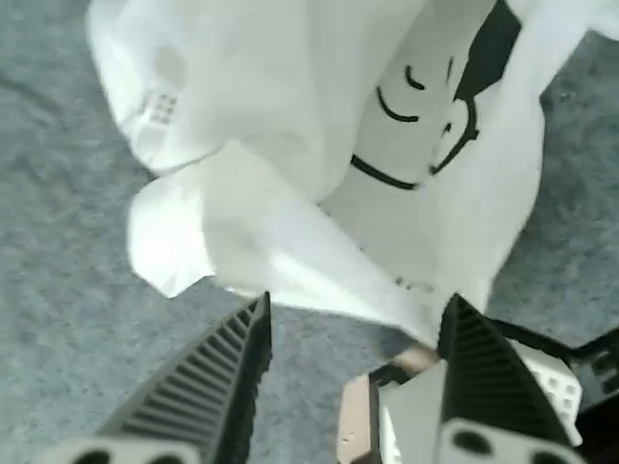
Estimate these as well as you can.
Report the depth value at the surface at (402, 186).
about 19 cm
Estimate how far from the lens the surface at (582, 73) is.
about 18 cm
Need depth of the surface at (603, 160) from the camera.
about 19 cm
